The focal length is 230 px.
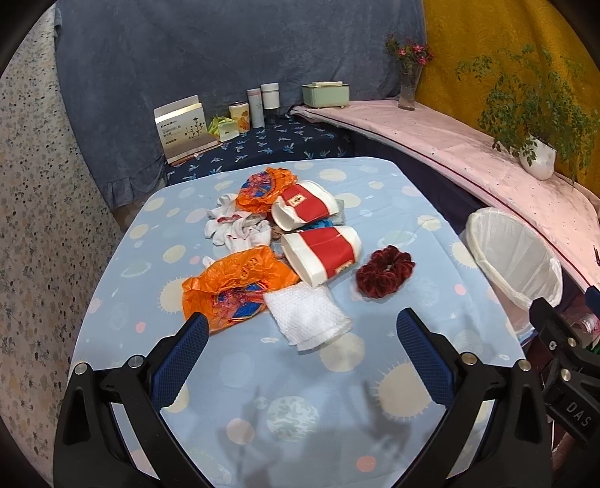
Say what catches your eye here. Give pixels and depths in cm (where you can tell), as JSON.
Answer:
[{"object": "bin", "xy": [514, 258]}, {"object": "dark blue shelf", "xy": [273, 144], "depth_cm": 77.0}, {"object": "table", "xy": [149, 240], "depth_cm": 39.6}, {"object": "folded white napkin", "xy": [306, 314], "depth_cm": 23.9}, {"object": "dark red scrunchie", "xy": [385, 270], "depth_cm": 28.1}]

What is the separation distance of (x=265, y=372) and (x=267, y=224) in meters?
0.21

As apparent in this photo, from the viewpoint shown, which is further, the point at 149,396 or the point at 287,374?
the point at 287,374

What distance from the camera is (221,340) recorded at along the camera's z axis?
24.6 cm

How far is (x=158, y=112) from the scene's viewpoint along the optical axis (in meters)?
0.70

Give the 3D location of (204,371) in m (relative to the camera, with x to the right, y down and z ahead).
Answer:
(-0.109, 0.145, 0.217)

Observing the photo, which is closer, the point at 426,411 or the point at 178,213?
the point at 426,411

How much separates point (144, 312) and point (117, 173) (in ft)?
2.55

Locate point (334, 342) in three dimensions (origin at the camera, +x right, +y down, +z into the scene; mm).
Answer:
(37, 110, 237)

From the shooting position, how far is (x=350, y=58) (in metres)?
0.89

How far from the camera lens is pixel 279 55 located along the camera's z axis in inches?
30.94

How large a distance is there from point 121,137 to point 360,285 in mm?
993

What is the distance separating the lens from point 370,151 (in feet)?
2.82

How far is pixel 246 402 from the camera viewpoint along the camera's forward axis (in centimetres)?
19.1

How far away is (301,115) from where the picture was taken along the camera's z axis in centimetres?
98.5

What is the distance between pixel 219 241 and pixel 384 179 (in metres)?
0.37

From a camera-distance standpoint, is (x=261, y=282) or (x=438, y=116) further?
(x=438, y=116)

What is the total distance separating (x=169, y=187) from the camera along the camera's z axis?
57.2 cm
